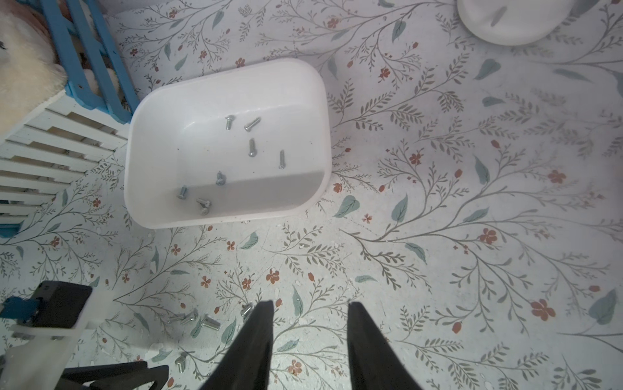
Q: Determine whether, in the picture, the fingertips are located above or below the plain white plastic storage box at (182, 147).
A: below
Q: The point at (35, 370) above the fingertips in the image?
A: no
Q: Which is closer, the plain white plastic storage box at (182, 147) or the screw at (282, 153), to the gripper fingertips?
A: screw
